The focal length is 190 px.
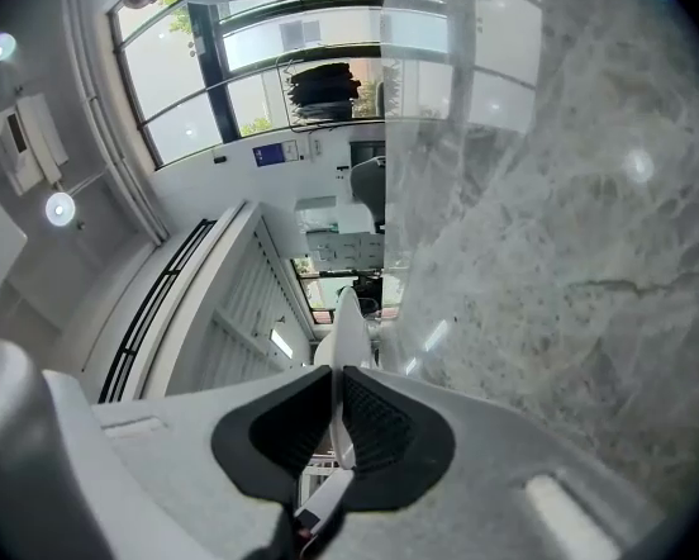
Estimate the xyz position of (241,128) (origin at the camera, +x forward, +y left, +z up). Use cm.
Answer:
(225.4, 167.9, 238.4)

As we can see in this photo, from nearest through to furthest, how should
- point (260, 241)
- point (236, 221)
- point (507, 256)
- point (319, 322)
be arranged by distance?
point (507, 256), point (236, 221), point (260, 241), point (319, 322)

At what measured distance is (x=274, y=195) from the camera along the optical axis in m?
2.938

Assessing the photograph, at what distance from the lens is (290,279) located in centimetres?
471.7

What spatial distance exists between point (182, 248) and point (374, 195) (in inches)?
130.25

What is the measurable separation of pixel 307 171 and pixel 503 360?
3.174 m

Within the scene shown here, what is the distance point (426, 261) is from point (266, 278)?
13.591 feet

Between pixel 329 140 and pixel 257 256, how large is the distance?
2501 millimetres

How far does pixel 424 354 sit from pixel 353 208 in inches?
107.27

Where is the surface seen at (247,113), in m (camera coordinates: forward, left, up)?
(2.095, 1.515, 2.526)

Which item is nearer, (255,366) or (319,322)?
(255,366)

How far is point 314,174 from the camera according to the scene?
2.695 metres

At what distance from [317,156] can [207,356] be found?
3.164 meters

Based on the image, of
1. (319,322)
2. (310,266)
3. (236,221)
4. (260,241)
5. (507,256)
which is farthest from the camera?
(319,322)

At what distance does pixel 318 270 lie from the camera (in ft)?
12.330

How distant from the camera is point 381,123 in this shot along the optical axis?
2170 millimetres

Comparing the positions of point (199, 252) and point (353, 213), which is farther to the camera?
point (353, 213)

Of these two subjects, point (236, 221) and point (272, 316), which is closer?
point (236, 221)

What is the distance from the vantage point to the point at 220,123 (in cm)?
210.0

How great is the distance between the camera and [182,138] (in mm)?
2145

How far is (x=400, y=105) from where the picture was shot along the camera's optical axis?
0.674 ft

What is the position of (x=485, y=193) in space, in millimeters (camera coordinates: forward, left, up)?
(97, -83, 52)

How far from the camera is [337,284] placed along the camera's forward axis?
5142 mm
